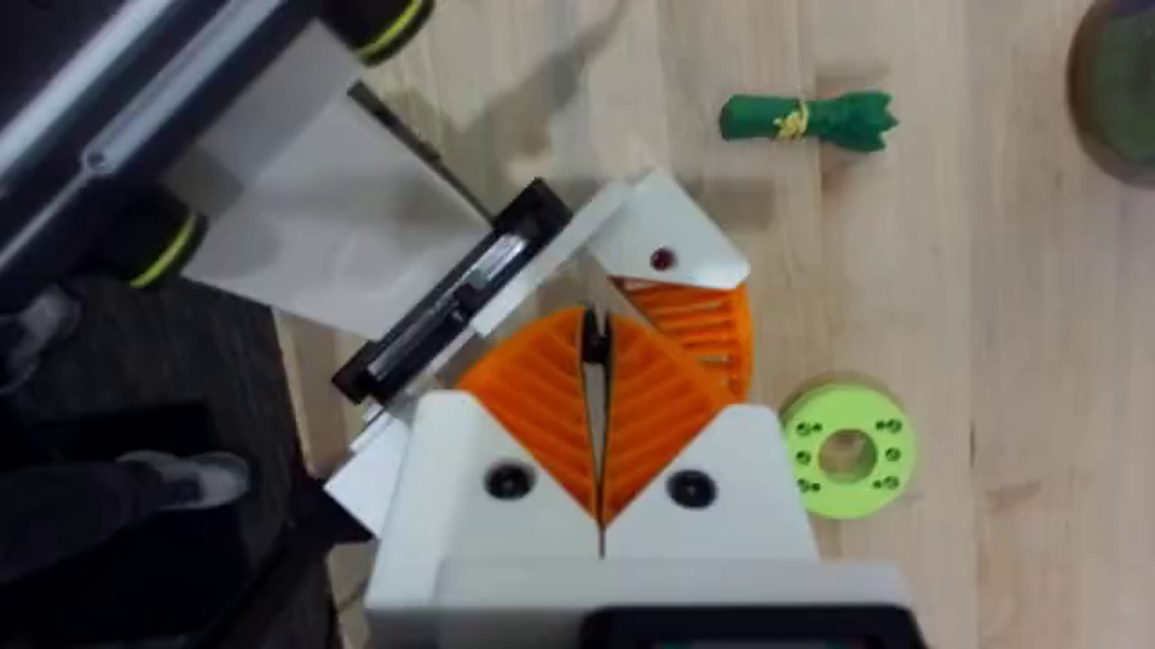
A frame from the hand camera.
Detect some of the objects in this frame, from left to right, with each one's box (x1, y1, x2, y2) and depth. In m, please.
green cloth bundle: [720, 92, 899, 153], 0.379 m
lime green ring: [783, 384, 917, 519], 0.417 m

